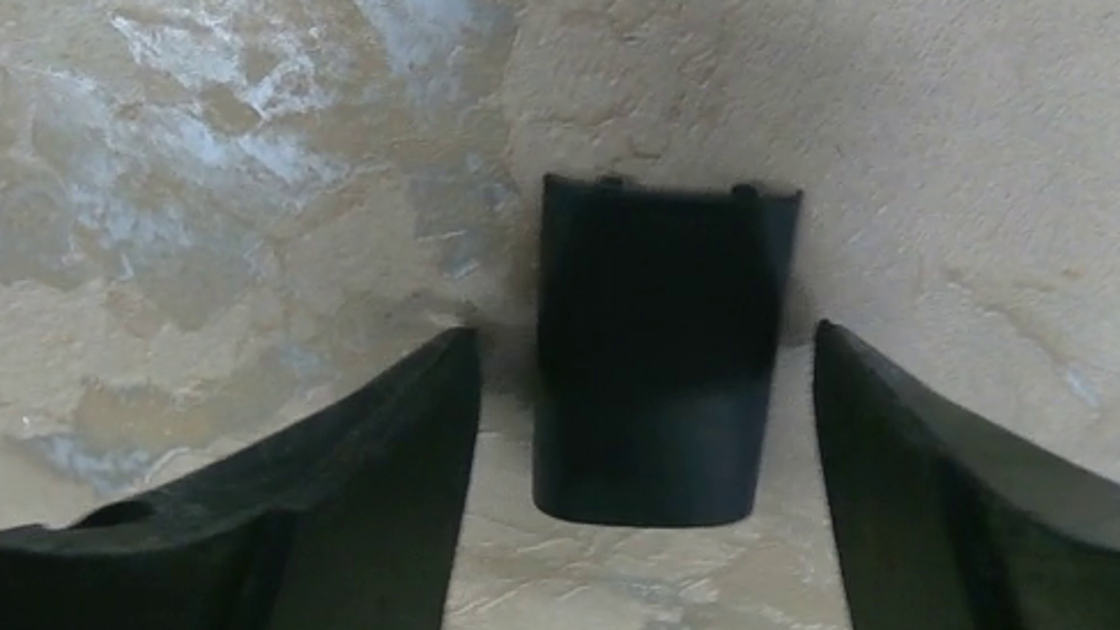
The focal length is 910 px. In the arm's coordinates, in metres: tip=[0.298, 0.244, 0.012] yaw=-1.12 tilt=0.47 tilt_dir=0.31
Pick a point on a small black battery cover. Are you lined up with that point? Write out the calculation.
Small black battery cover: at (656, 405)
Going straight down, the gripper lands at: (639, 343)
Offset right in the picture ≈ 0.003 m
Offset up in the picture ≈ -0.008 m
Picture right, in the arm's axes = (cos(yaw), sin(yaw)) = (cos(-1.12), sin(-1.12)) = (0.436, -0.900)
Picture up, in the arm's axes = (-sin(yaw), cos(yaw)) = (0.900, 0.436)
Move = offset right × picture right + offset up × picture up = 0.003 × (0.436, -0.900) + (-0.008) × (0.900, 0.436) = (-0.006, -0.006) m
New position = tip + move = (0.298, 0.244) + (-0.006, -0.006) = (0.292, 0.238) m
Length of the move = √((-0.006)² + (-0.006)²) = 0.008 m
Lined up (within 0.02 m)? 0.008 < 0.02, so yes
